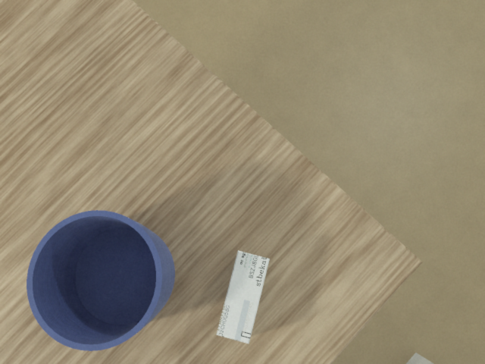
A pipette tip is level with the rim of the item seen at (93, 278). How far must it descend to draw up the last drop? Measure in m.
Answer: 0.060
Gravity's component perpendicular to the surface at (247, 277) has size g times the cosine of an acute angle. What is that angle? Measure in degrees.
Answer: 0
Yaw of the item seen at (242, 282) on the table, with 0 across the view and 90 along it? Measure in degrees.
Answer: 76
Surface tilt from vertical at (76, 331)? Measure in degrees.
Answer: 3
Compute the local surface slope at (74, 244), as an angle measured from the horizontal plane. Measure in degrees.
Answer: 86
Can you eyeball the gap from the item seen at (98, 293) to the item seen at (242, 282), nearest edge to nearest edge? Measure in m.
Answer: 0.042
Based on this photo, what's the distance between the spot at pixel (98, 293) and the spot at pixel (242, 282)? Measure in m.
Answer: 0.119
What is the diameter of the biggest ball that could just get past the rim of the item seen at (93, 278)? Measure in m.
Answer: 0.084
